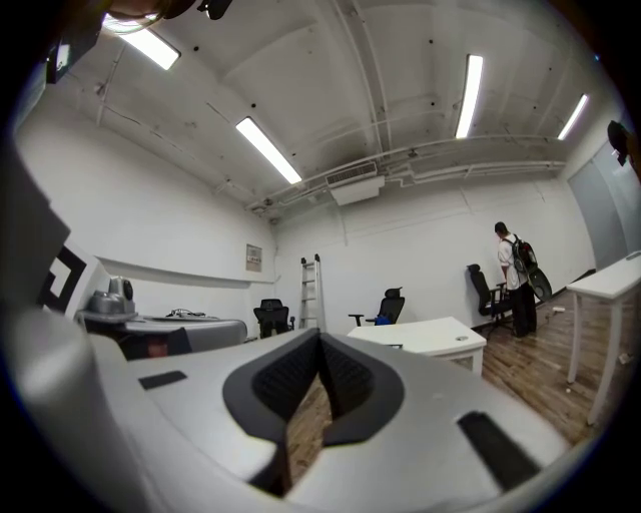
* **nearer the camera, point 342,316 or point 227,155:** Point 227,155
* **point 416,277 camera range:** 7.9 feet
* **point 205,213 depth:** 7.3 feet
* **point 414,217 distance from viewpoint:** 8.7 feet
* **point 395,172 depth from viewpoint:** 7.8 feet
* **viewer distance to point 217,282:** 7.6 feet
